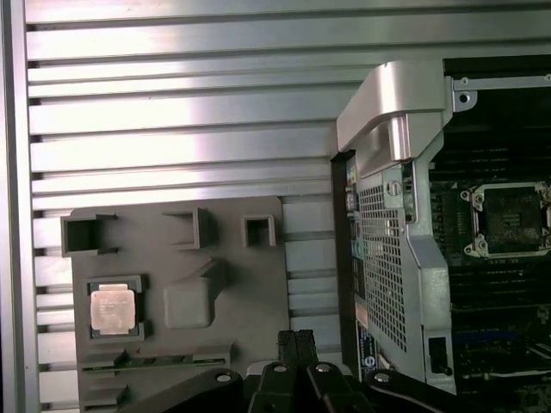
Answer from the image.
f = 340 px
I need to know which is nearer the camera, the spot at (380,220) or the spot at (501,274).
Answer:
The spot at (380,220) is nearer the lens.
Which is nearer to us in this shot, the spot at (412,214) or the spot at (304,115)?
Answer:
It's the spot at (412,214).
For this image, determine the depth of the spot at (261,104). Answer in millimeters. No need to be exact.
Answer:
Estimated at 361 mm.
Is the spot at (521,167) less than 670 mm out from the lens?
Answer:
yes
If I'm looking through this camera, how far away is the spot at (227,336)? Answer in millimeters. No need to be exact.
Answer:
Somewhere near 348 mm.
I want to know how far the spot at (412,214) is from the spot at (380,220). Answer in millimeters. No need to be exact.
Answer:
~45 mm
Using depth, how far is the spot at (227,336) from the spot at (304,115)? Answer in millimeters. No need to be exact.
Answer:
I get 243 mm.
